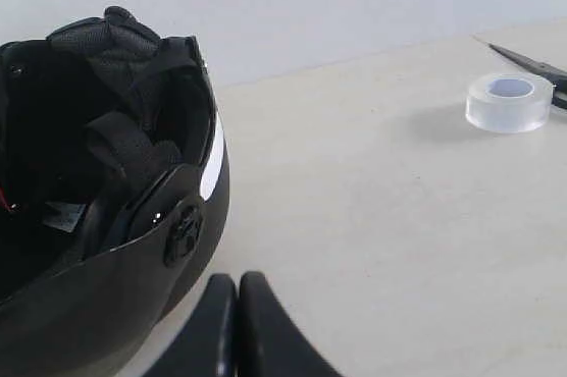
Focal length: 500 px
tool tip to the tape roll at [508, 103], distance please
Estimated at 0.433 meters.
